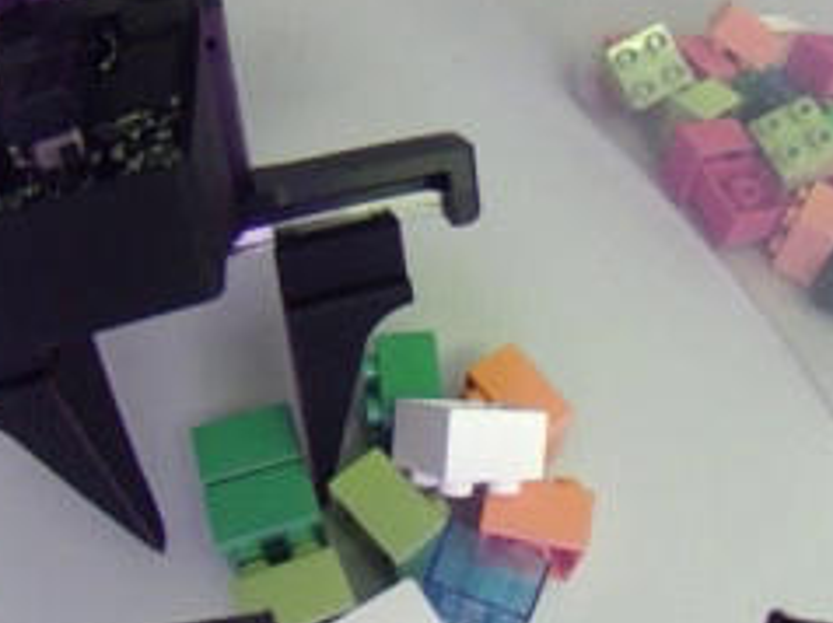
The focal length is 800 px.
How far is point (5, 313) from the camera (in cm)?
10.8
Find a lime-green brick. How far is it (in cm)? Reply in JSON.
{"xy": [397, 516], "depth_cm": 22.1}
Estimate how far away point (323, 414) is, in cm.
21.1
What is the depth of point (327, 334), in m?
0.192
